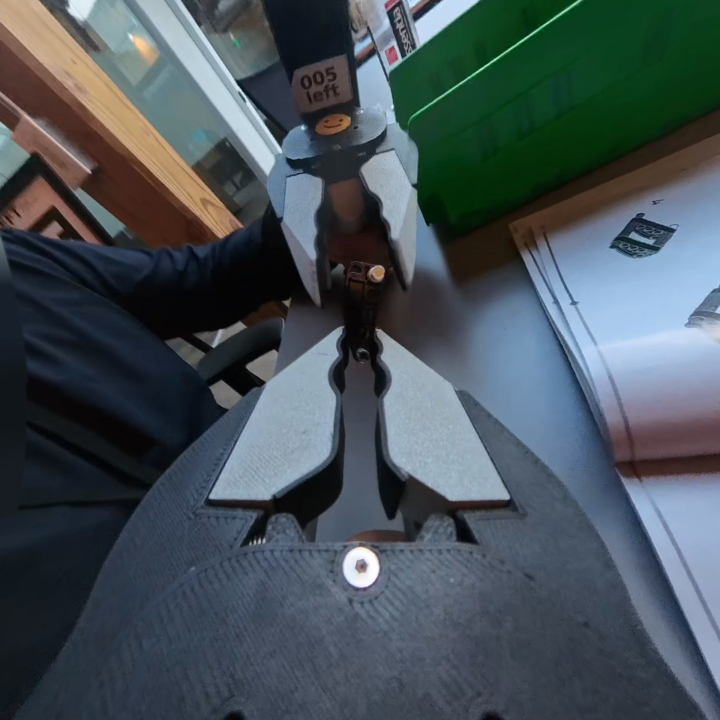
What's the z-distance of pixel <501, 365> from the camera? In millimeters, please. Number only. 177
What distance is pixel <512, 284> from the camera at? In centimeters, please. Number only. 20.8
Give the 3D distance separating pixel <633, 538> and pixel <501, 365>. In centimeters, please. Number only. 9.3
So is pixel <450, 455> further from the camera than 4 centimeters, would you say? Yes
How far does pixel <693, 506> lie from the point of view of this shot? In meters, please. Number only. 0.104
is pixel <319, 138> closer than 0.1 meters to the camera No
